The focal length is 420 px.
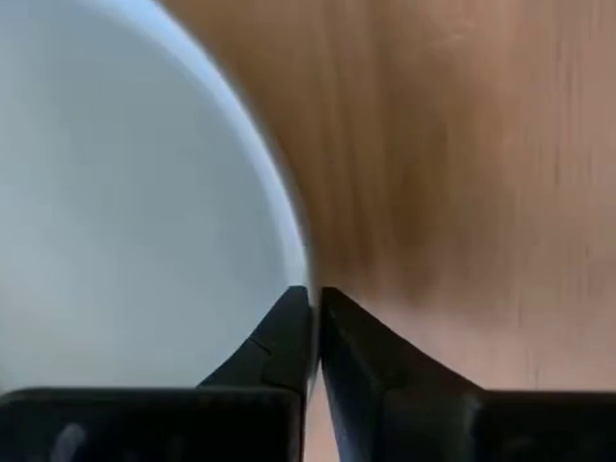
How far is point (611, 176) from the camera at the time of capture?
0.309 ft

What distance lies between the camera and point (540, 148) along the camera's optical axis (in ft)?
0.318

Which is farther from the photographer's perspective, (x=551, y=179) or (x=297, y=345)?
(x=551, y=179)

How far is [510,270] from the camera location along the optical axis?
4.13 inches

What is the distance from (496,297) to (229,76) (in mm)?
90

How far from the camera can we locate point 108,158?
0.406 feet

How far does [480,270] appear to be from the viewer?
107mm

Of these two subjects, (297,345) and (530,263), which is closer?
(297,345)

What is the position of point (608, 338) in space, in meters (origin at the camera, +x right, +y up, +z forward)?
(0.070, -0.025, 0.101)

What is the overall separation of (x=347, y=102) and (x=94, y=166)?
0.263 ft

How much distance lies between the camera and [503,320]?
10.8 cm

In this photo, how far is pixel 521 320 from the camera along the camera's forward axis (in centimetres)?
10.7

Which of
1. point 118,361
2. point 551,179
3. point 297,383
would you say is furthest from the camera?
point 118,361

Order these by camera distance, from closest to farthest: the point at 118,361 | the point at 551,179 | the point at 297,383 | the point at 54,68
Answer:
the point at 297,383
the point at 551,179
the point at 54,68
the point at 118,361

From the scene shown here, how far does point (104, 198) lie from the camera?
0.128 metres

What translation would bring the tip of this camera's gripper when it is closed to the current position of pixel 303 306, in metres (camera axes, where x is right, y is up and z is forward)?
(-0.004, 0.004, -0.018)

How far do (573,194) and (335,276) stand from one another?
61 millimetres

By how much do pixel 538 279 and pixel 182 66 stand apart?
10.5 centimetres

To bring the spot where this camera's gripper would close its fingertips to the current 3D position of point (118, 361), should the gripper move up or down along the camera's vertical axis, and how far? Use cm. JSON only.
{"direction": "down", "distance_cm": 2.6}

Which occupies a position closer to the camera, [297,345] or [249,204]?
[297,345]

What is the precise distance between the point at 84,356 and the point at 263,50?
12.1 centimetres

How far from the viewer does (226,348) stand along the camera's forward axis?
5.03 inches

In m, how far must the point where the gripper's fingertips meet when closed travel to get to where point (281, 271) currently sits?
0.015

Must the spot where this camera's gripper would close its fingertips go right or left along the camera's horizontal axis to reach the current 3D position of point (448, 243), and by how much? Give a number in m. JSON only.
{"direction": "right", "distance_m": 0.033}

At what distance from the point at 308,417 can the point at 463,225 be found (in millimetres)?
78

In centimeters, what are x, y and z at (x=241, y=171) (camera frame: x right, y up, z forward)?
(-1.8, 1.6, 11.3)

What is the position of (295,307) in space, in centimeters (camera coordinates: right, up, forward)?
(-0.3, -1.7, 9.0)
